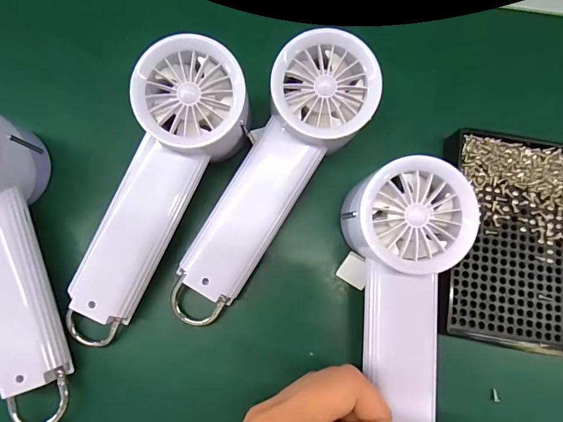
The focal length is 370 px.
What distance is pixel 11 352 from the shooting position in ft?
0.695

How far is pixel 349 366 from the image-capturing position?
0.200 m

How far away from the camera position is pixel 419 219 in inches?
8.01

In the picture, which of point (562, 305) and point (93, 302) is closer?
point (93, 302)

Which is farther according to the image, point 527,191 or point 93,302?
point 527,191

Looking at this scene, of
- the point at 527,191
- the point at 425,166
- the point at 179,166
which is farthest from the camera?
the point at 527,191

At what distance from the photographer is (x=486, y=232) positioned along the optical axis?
0.820 ft

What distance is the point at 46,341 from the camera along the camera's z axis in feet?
0.715

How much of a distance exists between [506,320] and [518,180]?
3.68 inches

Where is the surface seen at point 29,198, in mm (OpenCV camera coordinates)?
(-164, -8, 241)

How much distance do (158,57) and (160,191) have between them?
0.075 metres

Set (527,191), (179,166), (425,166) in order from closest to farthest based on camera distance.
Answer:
1. (425,166)
2. (179,166)
3. (527,191)

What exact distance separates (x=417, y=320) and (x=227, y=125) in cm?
15.4

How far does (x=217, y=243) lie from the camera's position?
22.3 centimetres

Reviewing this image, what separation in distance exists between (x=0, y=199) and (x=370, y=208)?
0.213 metres

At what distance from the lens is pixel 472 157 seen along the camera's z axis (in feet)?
0.839

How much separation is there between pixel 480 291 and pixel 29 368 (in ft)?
0.909

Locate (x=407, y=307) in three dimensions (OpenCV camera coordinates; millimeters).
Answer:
(72, 56, 215)

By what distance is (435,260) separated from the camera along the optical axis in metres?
0.202

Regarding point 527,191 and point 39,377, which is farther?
point 527,191

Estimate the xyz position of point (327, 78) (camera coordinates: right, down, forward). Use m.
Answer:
(0.027, -0.076, 0.215)

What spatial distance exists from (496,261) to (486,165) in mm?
65

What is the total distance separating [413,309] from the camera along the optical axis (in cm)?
21.5
